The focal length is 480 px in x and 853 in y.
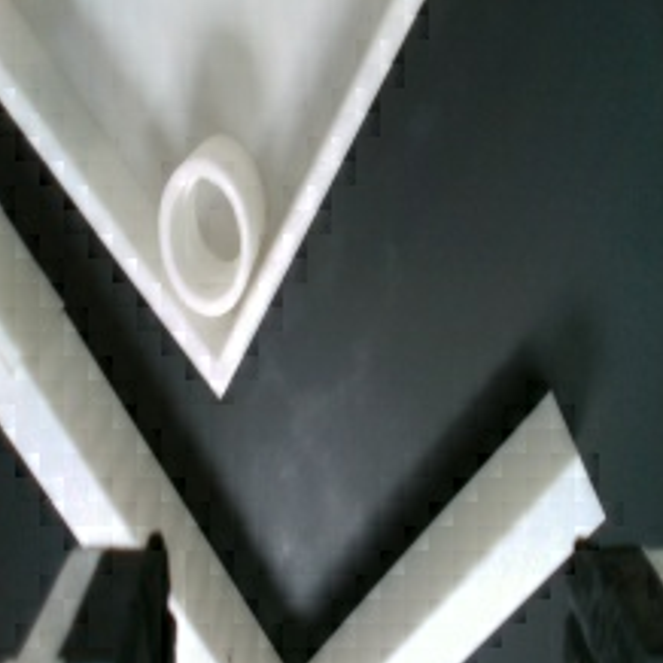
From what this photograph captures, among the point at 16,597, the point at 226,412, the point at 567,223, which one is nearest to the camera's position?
the point at 567,223

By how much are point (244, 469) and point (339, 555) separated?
0.164 feet

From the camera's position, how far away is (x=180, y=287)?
0.563ft

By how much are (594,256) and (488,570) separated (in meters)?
0.081

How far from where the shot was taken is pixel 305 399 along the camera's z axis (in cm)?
21.1

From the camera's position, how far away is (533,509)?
181 millimetres

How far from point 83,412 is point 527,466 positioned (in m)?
0.178

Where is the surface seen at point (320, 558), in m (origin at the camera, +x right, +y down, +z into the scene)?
(-0.005, 0.061, 0.229)

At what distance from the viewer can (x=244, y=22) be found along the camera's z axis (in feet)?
0.581

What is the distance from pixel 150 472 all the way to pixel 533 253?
17.0 centimetres

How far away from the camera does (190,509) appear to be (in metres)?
0.228

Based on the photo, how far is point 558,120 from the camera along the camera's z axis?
18.0 cm

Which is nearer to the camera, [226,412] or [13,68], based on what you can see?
[13,68]

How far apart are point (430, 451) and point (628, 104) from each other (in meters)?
0.108

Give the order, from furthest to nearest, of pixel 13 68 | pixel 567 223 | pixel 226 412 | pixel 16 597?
pixel 16 597, pixel 226 412, pixel 567 223, pixel 13 68

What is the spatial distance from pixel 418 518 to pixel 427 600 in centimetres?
2.8

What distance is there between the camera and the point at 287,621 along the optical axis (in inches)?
9.43

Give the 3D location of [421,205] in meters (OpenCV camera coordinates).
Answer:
(0.035, -0.028, 0.189)

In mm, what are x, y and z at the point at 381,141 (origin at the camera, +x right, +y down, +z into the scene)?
(19, -41, 185)

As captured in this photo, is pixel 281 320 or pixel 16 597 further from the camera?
pixel 16 597

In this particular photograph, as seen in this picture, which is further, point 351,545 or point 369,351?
point 351,545

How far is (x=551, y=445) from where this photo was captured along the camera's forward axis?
7.34 inches

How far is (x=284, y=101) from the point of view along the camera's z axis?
18.2 centimetres
